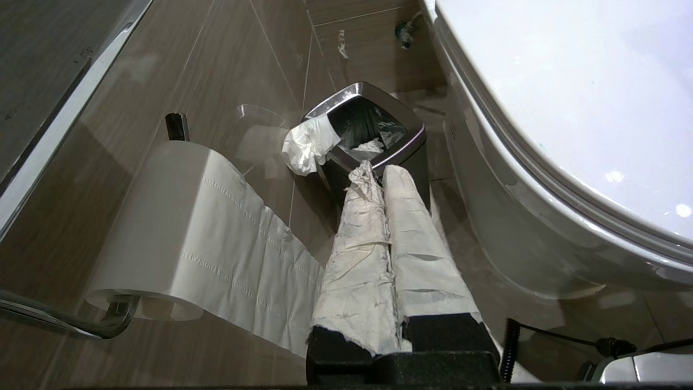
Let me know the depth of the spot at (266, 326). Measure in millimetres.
Roughly 270 mm.

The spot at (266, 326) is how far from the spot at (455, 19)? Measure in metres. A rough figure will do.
About 0.50 m.

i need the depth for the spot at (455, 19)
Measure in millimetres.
The camera is 520 mm from the spot at (455, 19).

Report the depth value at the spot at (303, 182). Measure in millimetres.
Roughly 719 mm.

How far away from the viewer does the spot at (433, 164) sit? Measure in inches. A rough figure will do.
Looks like 38 in.

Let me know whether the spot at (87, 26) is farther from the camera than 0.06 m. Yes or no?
Yes.

